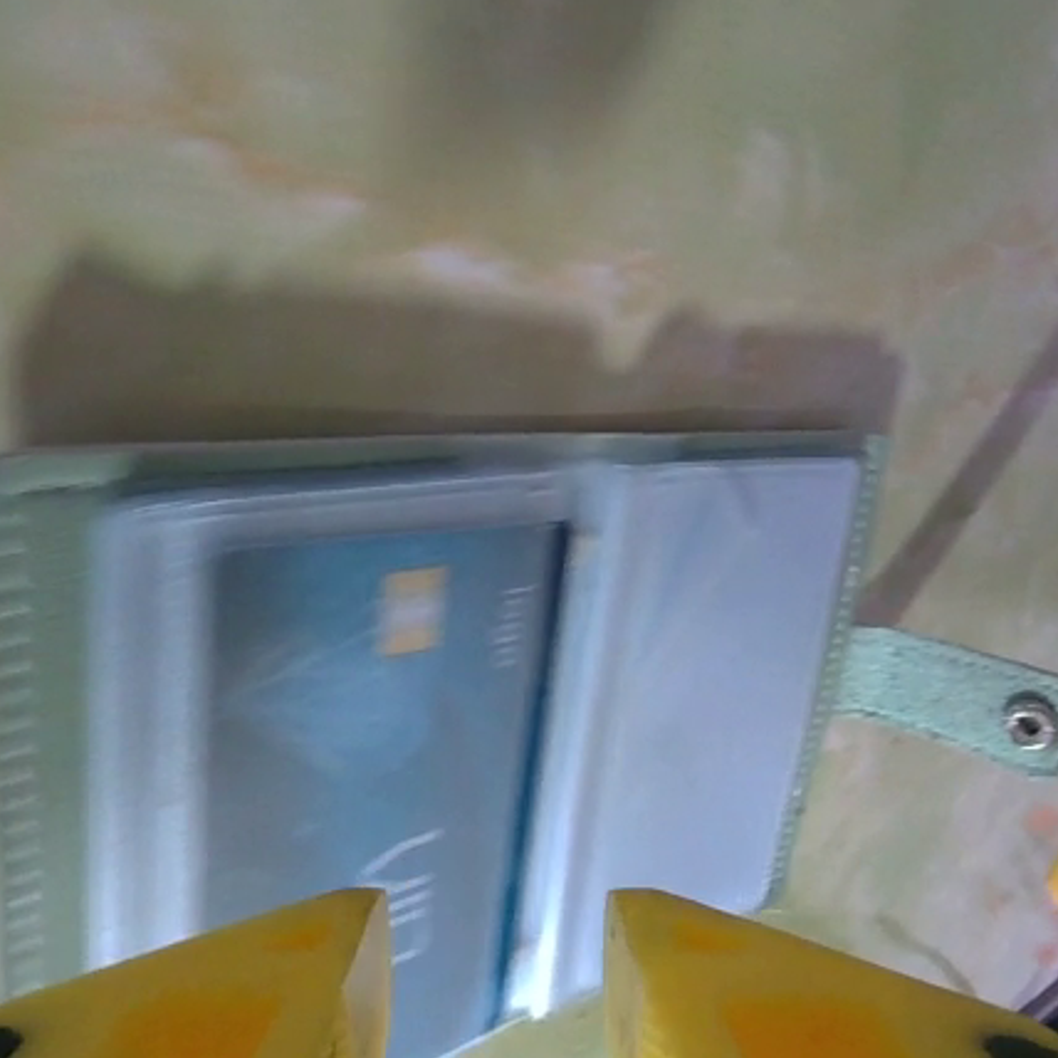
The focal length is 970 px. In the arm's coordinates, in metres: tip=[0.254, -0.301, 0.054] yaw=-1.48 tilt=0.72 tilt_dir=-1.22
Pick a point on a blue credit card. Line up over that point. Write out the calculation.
Blue credit card: pixel (376, 673)
Where the gripper would land: (333, 752)
Gap right in the image: about 0.007 m
Gap up in the image: about 0.008 m
Image right, in the arm's axes = (cos(yaw), sin(yaw)) = (cos(-1.48), sin(-1.48)) = (0.091, -0.996)
Image up, in the arm's axes = (-sin(yaw), cos(yaw)) = (0.996, 0.091)
Move = gap right * image right + gap up * image up = 0.007 * (0.091, -0.996) + 0.008 * (0.996, 0.091) = (0.009, -0.006) m
New position = tip + move = (0.254, -0.301) + (0.009, -0.006) = (0.263, -0.307) m
Distance to move = sqrt(0.009^2 + (-0.006)^2) = 0.011 m
Already lined up (within 0.02 m)? 0.011 < 0.02, so yes
